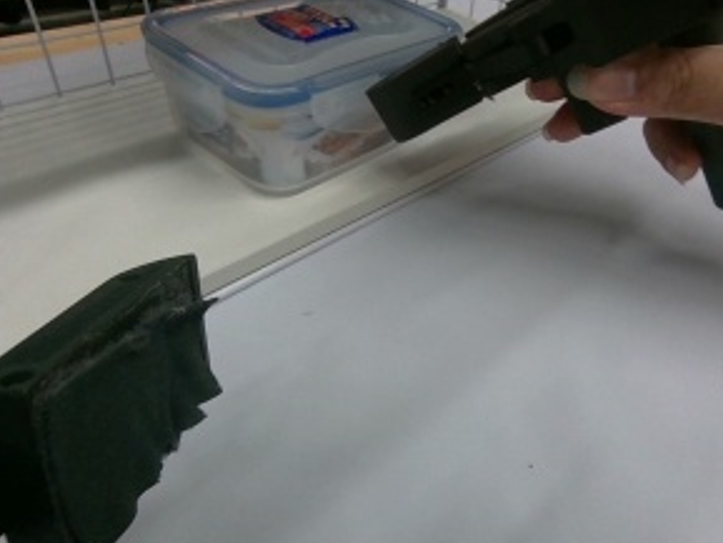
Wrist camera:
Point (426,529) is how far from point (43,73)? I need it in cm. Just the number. 30.3
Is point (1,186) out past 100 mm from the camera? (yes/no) Yes
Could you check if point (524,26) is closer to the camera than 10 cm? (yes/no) No
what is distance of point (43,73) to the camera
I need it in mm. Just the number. 308
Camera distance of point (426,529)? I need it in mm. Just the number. 150
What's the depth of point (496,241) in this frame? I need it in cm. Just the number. 24.1
